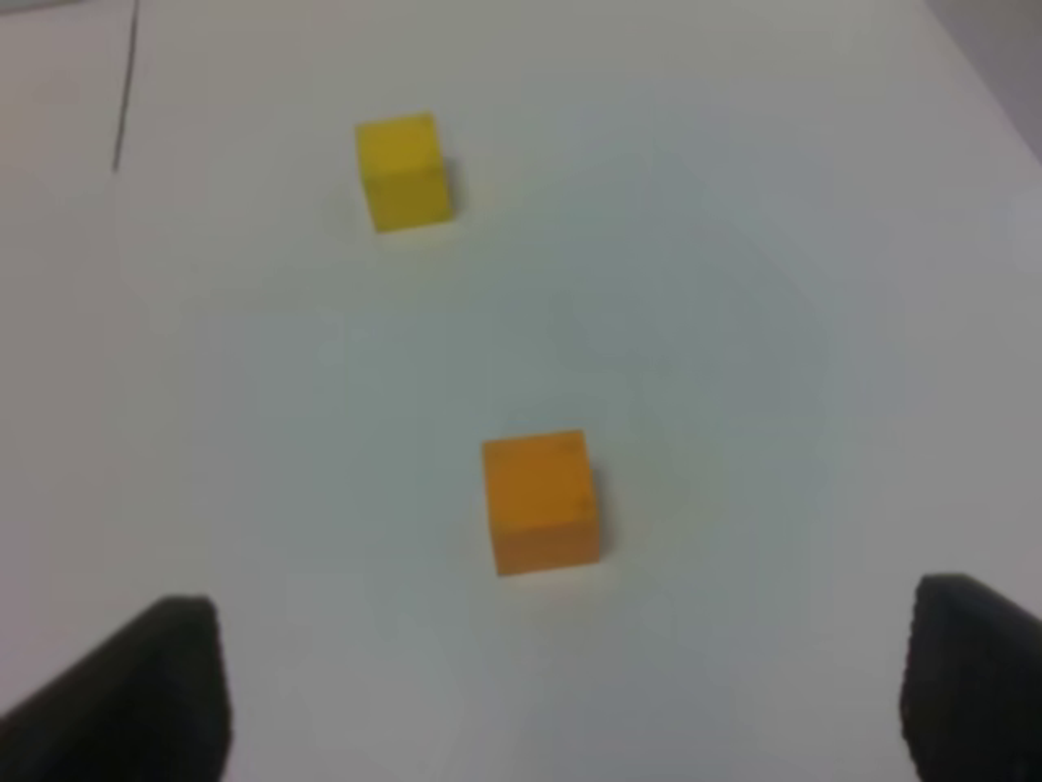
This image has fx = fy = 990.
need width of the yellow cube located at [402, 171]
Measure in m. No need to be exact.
Around 0.03 meters
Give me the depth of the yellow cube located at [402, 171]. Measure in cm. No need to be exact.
Around 42 centimeters
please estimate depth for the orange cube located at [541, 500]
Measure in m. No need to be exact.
Around 0.32 meters
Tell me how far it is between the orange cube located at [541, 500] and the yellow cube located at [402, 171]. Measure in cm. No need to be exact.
Around 17 centimeters
